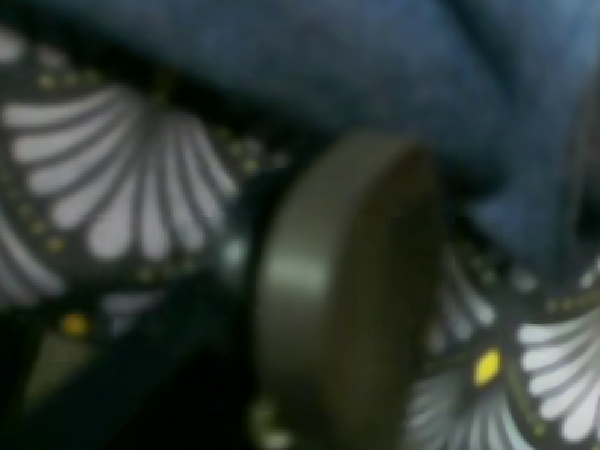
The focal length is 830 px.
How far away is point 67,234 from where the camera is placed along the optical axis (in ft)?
0.426

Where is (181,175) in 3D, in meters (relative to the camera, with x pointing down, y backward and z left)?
(-0.007, -0.129, 0.015)

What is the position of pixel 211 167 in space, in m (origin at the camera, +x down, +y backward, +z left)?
(-0.008, -0.128, 0.011)

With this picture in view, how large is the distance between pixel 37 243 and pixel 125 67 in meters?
0.027

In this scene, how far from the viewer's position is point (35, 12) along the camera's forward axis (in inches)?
4.95

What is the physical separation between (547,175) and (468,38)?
0.022m

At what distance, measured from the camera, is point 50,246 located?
0.130 m

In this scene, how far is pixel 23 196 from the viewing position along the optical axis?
0.129 m

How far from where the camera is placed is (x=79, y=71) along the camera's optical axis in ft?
0.416

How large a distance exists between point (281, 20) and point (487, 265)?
0.047m

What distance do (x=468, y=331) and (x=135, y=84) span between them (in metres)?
0.060

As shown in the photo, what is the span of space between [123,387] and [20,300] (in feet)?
0.189

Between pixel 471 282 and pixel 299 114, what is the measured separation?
3.7 centimetres

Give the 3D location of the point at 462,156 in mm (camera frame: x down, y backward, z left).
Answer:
(-10, -120, -23)

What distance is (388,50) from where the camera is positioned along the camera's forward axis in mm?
117

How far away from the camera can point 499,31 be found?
113 millimetres

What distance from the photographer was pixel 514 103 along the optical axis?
115mm

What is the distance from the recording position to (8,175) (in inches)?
5.07
